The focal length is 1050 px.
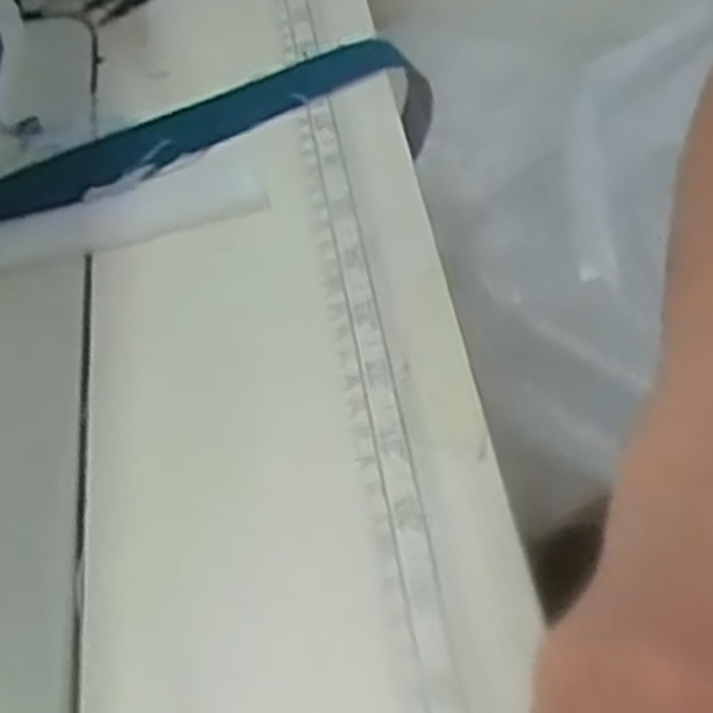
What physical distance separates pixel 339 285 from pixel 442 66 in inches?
13.15

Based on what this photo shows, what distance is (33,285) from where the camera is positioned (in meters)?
0.362

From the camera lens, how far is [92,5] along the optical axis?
469mm

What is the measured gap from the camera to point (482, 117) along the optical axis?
0.653 m

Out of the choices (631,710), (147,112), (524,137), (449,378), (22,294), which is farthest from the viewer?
(524,137)

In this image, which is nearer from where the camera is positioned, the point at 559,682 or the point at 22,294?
the point at 559,682

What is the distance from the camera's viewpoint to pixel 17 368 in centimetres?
36.1

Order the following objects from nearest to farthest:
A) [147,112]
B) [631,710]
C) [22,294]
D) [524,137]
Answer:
[631,710] → [22,294] → [147,112] → [524,137]

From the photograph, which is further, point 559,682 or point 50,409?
point 50,409

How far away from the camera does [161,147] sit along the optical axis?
0.394 m

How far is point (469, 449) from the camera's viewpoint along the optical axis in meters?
0.311

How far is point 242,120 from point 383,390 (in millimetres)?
143

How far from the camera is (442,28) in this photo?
0.645 metres

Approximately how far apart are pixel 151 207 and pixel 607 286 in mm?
208

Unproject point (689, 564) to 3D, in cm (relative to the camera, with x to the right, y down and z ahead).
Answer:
(6.8, 4.3, 22.2)

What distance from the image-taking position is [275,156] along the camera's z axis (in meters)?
0.400

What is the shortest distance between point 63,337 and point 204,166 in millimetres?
85

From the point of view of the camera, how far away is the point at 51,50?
45.0cm

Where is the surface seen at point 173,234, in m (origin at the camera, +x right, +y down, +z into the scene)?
(-0.065, -0.044, 0.370)

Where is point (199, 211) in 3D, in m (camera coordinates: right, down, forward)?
(-0.057, -0.053, 0.377)

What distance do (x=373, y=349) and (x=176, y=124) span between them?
0.132 metres

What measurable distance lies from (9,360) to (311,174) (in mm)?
128

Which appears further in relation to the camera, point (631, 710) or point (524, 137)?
point (524, 137)
